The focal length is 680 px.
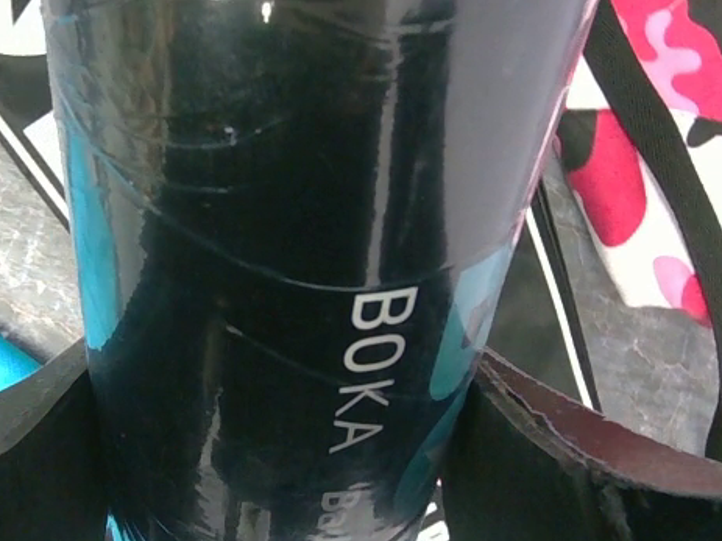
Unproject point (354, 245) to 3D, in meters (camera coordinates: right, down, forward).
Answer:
(-0.001, -0.003, 0.069)

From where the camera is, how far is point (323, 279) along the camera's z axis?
0.233 ft

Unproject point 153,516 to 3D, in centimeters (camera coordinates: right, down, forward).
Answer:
(-3.3, 3.9, 10.3)

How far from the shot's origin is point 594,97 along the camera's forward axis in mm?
289

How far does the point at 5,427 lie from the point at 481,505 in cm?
7.2

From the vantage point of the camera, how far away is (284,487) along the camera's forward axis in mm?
91

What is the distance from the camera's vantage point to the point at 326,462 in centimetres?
8.9

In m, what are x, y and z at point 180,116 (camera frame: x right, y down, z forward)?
(-0.017, -0.015, 0.062)

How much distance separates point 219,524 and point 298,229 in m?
0.052

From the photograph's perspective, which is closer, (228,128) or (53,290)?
(228,128)

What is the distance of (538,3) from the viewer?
0.205ft

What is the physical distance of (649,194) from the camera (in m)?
0.289

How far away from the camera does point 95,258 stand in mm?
81

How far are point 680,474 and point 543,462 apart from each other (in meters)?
0.016

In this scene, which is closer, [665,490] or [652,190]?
[665,490]

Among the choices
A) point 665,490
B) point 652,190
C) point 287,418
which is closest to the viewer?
point 665,490

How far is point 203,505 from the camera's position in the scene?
9.5 cm

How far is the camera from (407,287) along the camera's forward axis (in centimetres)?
7.5

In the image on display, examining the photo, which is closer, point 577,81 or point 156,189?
point 156,189

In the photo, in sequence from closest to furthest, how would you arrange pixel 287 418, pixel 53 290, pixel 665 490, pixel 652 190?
pixel 665 490, pixel 287 418, pixel 53 290, pixel 652 190

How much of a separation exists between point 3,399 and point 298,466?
0.045 metres

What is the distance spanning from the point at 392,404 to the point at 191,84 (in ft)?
0.156

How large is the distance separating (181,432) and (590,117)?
25.0 centimetres
